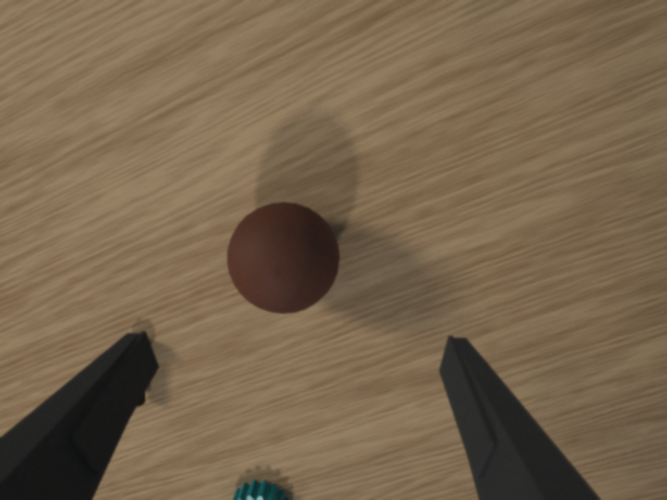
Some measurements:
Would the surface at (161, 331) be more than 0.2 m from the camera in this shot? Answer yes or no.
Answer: yes
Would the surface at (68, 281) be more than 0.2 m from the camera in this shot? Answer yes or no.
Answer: yes
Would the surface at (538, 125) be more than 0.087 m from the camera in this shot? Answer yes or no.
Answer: yes
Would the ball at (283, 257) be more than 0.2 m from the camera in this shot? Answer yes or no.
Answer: no
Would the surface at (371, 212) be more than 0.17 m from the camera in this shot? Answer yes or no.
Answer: yes
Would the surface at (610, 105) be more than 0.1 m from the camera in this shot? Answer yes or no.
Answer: yes
